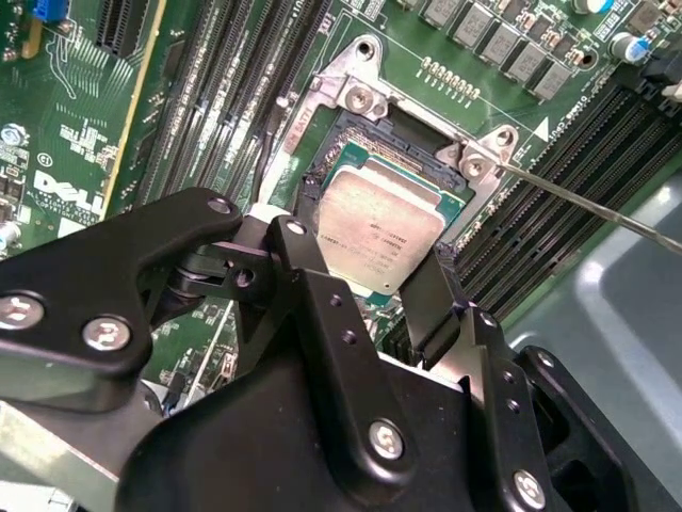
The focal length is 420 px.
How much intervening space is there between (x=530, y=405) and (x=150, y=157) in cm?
13.6

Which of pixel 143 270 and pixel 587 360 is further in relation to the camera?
pixel 587 360

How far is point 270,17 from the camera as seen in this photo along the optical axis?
0.123m

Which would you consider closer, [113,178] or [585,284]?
[113,178]

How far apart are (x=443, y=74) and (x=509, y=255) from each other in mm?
77

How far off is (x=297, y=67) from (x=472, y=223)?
0.086 m

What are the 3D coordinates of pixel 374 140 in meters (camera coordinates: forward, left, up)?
(0.143, -0.012, 0.038)

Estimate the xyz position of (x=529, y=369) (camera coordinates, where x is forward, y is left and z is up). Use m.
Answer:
(0.112, -0.051, -0.031)

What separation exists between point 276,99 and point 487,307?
123 millimetres

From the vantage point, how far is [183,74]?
0.428 feet

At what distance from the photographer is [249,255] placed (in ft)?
0.346

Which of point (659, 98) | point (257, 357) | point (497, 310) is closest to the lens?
point (257, 357)

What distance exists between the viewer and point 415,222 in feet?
0.483

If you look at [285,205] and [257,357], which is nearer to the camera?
[257,357]

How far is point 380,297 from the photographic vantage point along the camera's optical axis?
0.541 feet

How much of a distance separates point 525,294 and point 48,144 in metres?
0.194

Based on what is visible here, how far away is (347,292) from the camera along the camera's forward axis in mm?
93

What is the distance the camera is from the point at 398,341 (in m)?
0.195

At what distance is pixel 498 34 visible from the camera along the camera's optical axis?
12.1cm

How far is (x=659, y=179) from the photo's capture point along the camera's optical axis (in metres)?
0.154

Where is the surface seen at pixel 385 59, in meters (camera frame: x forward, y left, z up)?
(0.131, -0.014, 0.060)

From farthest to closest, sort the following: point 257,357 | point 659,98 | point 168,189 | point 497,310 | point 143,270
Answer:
point 497,310
point 168,189
point 659,98
point 257,357
point 143,270

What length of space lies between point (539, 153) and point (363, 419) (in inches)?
4.85
